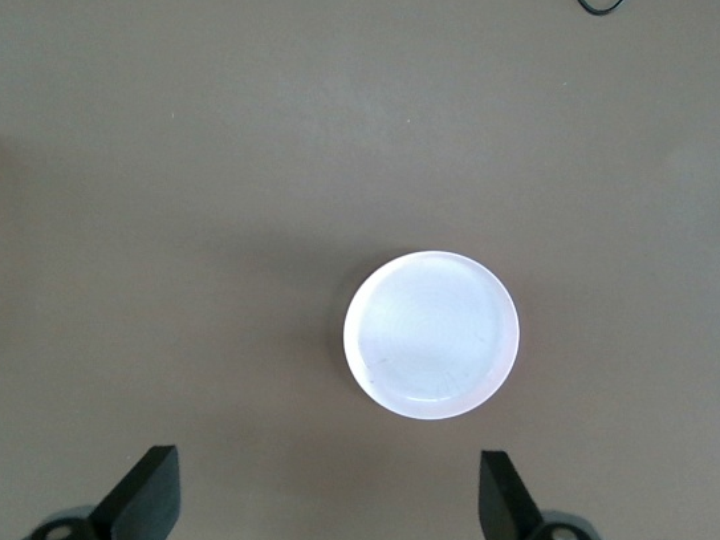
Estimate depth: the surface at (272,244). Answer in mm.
About 549 mm.
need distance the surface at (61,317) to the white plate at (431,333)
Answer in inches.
Estimated: 16.1 in.
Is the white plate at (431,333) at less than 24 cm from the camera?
No
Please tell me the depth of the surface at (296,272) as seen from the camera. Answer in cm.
Looks like 55.3 cm.
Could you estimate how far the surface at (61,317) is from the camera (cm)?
I'd say 56.9 cm.
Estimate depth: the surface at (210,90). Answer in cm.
It's about 52.6 cm away.
